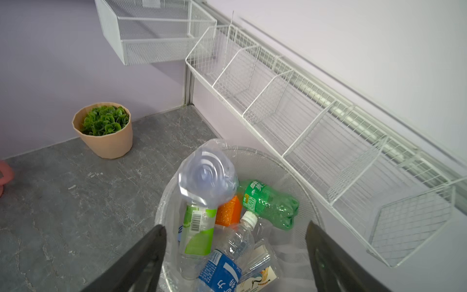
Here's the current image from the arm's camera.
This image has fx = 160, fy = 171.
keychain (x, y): can't see any keychain
